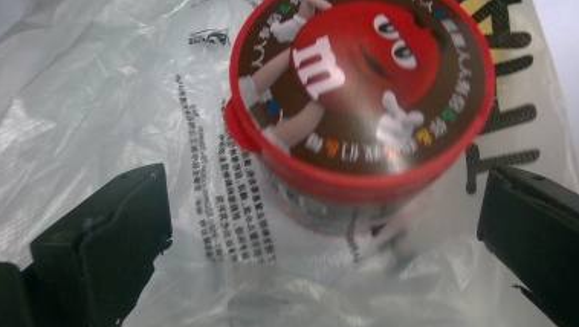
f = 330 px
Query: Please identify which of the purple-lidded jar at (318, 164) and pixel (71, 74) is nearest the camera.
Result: no purple-lidded jar in view
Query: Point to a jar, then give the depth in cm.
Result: (361, 104), 7.3cm
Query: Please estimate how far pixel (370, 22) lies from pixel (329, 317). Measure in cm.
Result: 10.3
